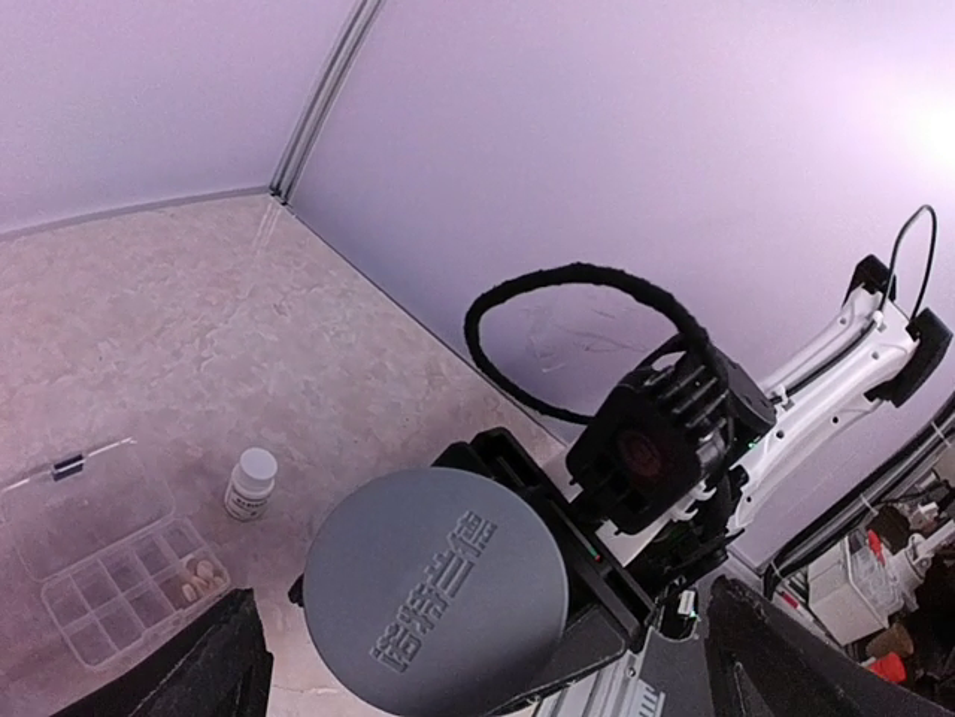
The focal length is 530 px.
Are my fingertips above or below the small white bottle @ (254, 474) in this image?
Below

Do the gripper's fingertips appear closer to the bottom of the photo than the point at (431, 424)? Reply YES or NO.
YES

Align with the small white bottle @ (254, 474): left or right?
Left

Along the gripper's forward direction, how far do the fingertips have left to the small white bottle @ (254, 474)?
Approximately 21.6 cm

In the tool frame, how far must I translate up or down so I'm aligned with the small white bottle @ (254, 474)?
14.0 cm down

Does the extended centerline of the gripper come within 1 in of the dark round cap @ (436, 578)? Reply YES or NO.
YES

